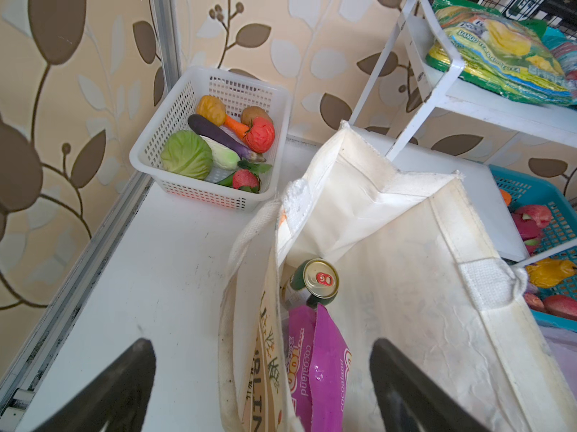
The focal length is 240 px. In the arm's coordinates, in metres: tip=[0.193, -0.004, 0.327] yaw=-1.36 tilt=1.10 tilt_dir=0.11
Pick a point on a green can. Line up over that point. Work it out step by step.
Green can: pixel (311, 288)
Going straight down, the gripper lands at: (218, 389)
Error right in the image ≈ 0.111 m
Error up in the image ≈ 0.104 m
Image right, in the arm's axes = (cos(yaw), sin(yaw)) = (cos(-1.36), sin(-1.36)) = (0.209, -0.978)
Image up, in the arm's axes = (-sin(yaw), cos(yaw)) = (0.978, 0.209)
Move = error right × image right + error up × image up = 0.111 × (0.209, -0.978) + 0.104 × (0.978, 0.209) = (0.125, -0.087) m
Target = tip + move = (0.193, -0.004) + (0.125, -0.087) = (0.318, -0.091) m
Length of the move = √(0.125² + (-0.087)²) = 0.152 m
Lined up already (within 0.02 m)? 0.152 ≥ 0.02, so no
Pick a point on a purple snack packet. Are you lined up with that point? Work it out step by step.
Purple snack packet: pixel (330, 363)
Going straight down, the gripper lands at: (218, 389)
Error right in the image ≈ 0.111 m
Error up in the image ≈ 0.016 m
Image right, in the arm's axes = (cos(yaw), sin(yaw)) = (cos(-1.36), sin(-1.36)) = (0.209, -0.978)
Image up, in the arm's axes = (-sin(yaw), cos(yaw)) = (0.978, 0.209)
Move = error right × image right + error up × image up = 0.111 × (0.209, -0.978) + 0.016 × (0.978, 0.209) = (0.039, -0.105) m
Target = tip + move = (0.193, -0.004) + (0.039, -0.105) = (0.232, -0.109) m
Length of the move = √(0.039² + (-0.105)²) = 0.112 m
Lined up (within 0.02 m)? 0.112 ≥ 0.02, so no
